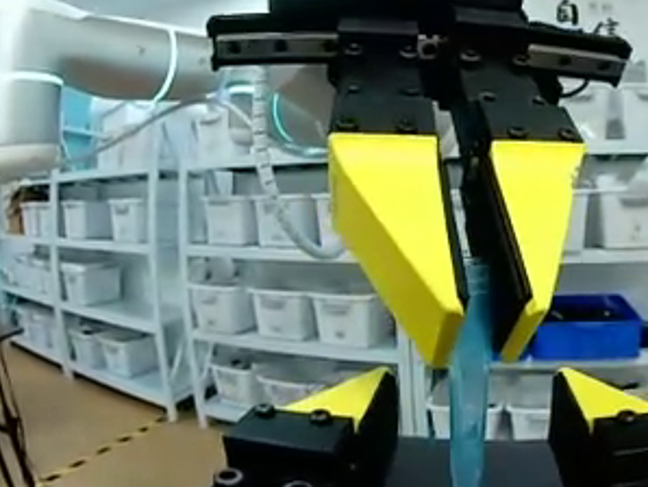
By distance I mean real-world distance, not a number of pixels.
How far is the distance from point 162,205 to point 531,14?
2299 mm

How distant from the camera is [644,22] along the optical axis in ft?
5.692

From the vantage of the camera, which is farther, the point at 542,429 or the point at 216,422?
the point at 216,422

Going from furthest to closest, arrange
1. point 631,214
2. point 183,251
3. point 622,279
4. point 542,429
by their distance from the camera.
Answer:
point 183,251 > point 622,279 > point 542,429 > point 631,214

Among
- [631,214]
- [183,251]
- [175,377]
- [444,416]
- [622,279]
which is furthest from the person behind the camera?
[175,377]

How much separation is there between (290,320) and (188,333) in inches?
24.96

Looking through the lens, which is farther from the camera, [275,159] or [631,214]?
[275,159]

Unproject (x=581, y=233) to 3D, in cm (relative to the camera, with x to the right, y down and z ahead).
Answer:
(90.7, -2.7, 144.7)

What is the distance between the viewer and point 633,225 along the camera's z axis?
53.97 inches

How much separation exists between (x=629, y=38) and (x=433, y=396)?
2024 mm

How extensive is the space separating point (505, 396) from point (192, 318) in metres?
1.598

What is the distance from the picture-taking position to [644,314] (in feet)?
5.981

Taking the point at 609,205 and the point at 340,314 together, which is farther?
the point at 340,314

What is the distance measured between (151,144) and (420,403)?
76.18 inches

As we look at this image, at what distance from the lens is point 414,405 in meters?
1.813

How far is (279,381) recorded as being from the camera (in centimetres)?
207.7

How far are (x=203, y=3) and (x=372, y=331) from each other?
2.568 m

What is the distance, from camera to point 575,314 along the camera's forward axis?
1.758 metres

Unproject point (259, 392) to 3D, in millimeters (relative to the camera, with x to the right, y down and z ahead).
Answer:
(-361, 742, 2248)

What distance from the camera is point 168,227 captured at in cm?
258.6

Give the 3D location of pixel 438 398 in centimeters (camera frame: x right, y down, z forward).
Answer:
(45.4, 67.2, 185.2)

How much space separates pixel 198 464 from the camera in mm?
1931

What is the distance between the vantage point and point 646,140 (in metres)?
1.379
